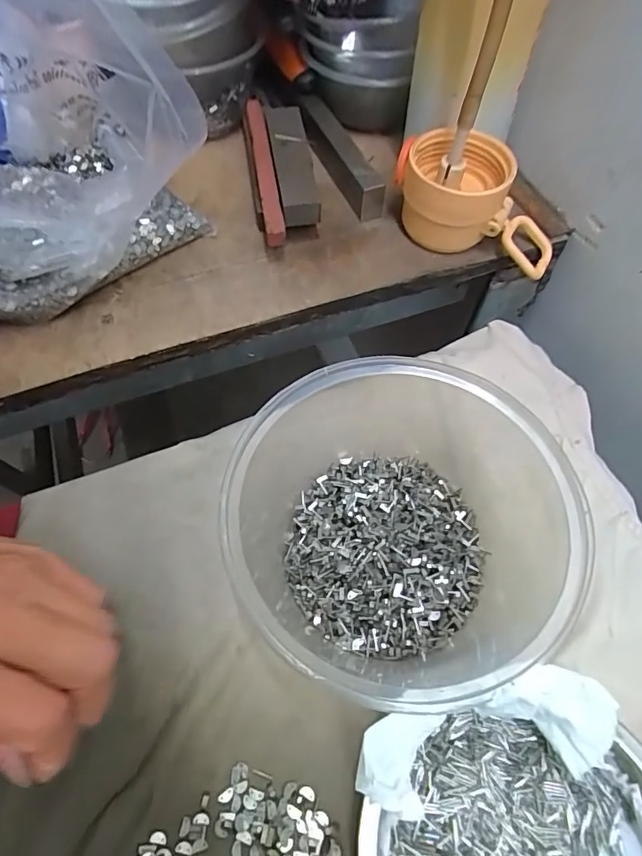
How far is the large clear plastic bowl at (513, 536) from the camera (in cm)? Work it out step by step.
Endpoints: (221, 534), (592, 534)
Physical size ≈ 17.8 cm
Size in pixels = 592 − 221 = 371 px
Focal length ≈ 490 px
Distance = focal length × physical size ÷ size in pixels = 490 × 17.8 ÷ 371 = 23.5 cm
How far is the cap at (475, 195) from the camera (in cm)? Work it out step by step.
Endpoints: (406, 234), (546, 235)
Physical size ≈ 8.9 cm
Size in pixels = √((546 − 406)² + (235 − 234)²) = 140 px
Distance = focal length × physical size ÷ size in pixels = 490 × 8.9 ÷ 140 = 31.1 cm
